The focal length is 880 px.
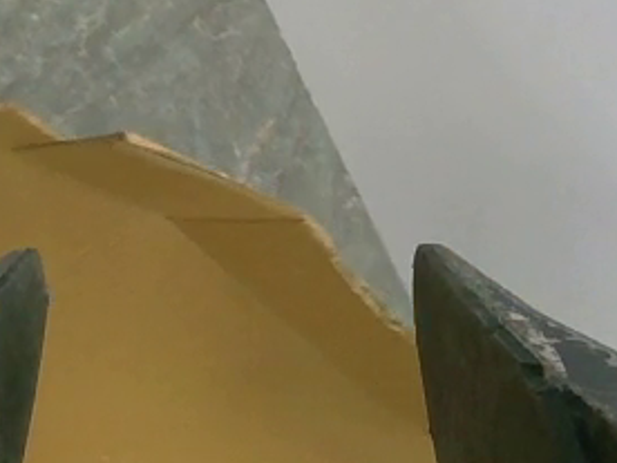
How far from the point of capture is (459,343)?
0.395 ft

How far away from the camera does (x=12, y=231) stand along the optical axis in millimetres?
259

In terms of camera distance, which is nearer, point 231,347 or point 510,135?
point 231,347

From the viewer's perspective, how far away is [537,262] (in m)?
0.824

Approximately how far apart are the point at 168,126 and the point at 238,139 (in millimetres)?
80

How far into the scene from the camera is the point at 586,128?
75.7cm

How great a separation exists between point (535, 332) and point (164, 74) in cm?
52.1

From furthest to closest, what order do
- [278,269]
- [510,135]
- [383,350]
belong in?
1. [510,135]
2. [383,350]
3. [278,269]

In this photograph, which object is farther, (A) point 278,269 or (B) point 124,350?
(B) point 124,350

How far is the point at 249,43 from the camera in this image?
714 mm

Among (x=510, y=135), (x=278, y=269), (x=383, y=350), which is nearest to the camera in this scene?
(x=278, y=269)

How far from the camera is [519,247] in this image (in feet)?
2.699

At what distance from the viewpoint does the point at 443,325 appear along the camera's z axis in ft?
0.422

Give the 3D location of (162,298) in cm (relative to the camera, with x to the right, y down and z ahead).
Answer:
(-4.8, 2.2, 28.6)

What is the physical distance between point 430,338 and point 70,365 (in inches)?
8.23

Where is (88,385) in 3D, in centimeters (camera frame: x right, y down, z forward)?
(-8.2, 5.7, 32.6)

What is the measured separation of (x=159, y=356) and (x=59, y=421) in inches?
2.57

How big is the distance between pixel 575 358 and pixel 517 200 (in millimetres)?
723

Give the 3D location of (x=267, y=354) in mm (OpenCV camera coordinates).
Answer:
(-15, 42, 310)

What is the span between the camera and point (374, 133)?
2.649ft

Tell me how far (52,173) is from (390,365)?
5.13 inches

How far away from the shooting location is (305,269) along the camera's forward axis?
25.6 centimetres

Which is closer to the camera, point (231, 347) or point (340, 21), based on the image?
point (231, 347)
